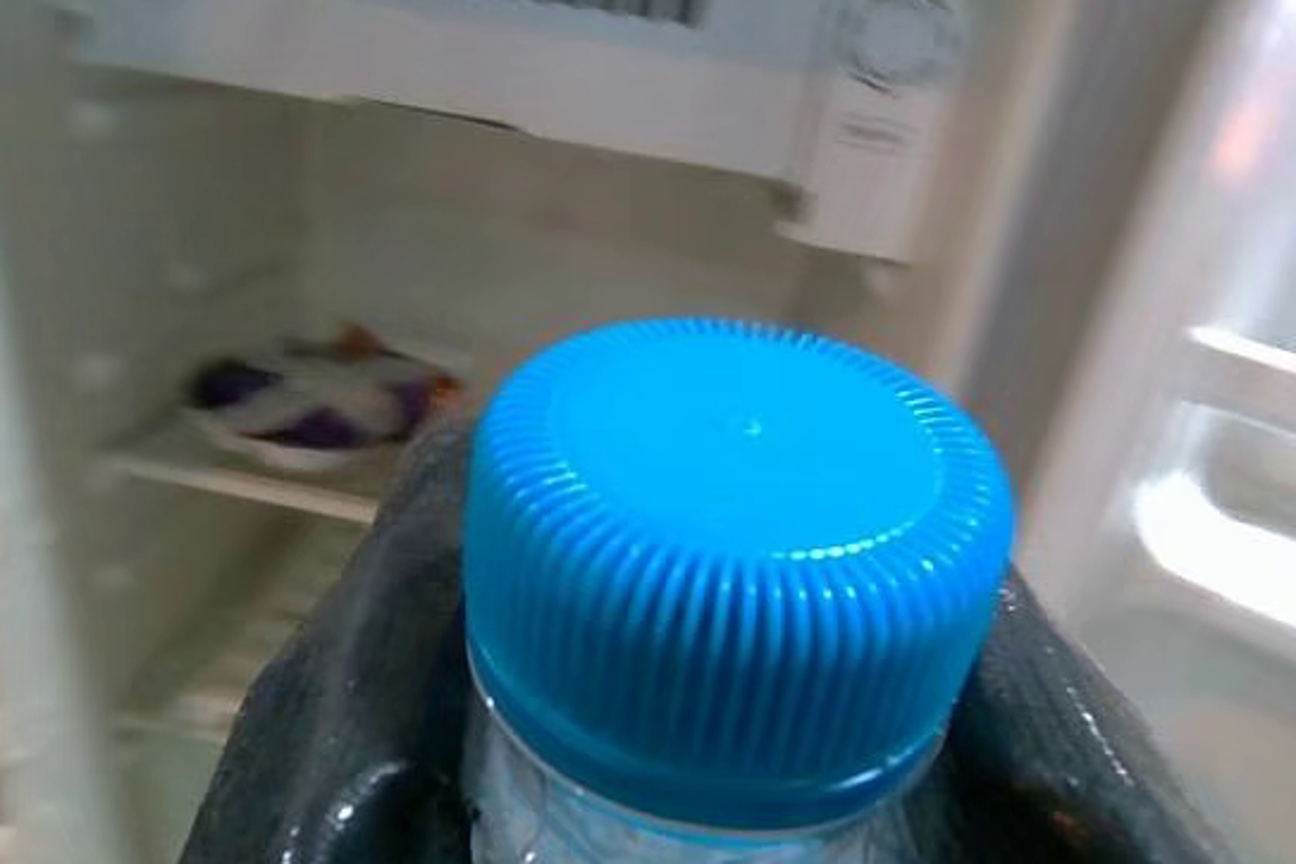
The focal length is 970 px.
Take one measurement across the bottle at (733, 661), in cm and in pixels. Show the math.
Actual span ≈ 3.2 cm
Edge pixels: (471, 661), (972, 661)
Apparent span = 972 − 471 = 501 px
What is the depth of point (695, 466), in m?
0.060
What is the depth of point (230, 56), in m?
0.428
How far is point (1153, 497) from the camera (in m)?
0.220
